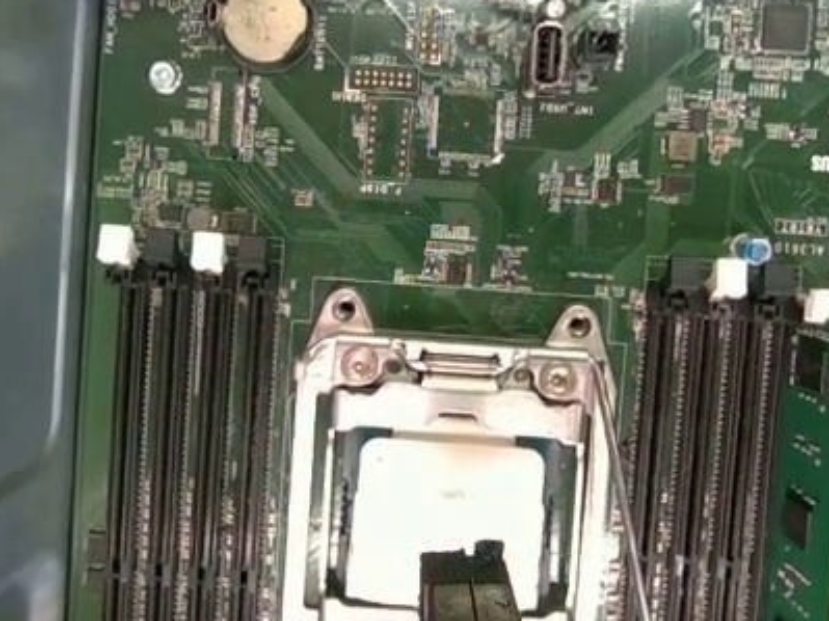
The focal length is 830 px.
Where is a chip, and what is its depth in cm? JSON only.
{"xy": [784, 32], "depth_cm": 19.4}
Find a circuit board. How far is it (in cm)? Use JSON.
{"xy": [512, 129], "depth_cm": 19.6}
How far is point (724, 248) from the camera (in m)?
0.196
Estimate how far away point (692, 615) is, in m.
0.196
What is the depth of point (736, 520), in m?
0.194
